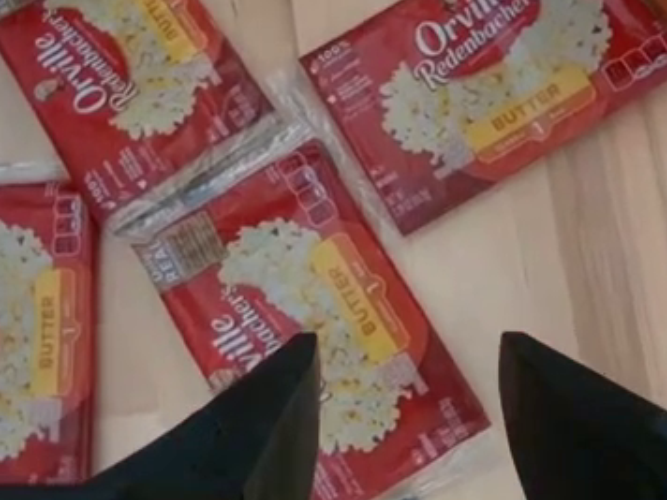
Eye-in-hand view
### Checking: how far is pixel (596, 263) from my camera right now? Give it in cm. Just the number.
27.7

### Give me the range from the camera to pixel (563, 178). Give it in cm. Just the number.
28.5

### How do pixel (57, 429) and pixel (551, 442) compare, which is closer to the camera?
pixel (551, 442)

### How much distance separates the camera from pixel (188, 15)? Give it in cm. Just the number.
31.8

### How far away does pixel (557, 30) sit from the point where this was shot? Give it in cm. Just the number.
28.0

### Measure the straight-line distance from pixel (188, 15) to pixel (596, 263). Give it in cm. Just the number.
23.9

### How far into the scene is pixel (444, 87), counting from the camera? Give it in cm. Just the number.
28.9

